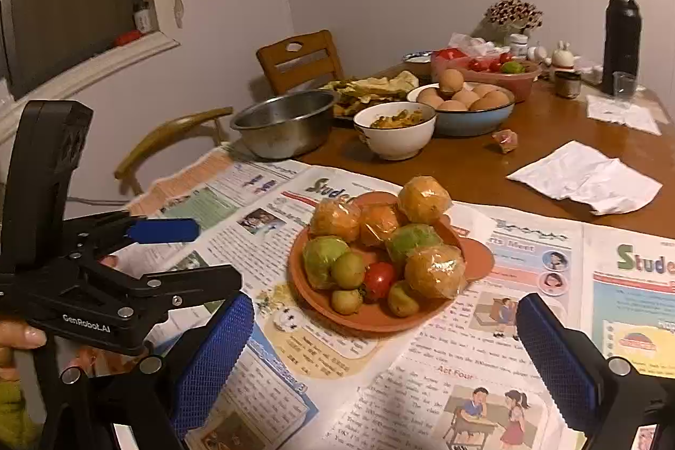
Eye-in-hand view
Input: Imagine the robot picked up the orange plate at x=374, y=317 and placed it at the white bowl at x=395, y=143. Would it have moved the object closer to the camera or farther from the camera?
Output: Farther
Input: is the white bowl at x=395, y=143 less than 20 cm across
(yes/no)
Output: Yes
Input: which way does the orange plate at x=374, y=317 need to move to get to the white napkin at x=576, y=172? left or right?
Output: Right
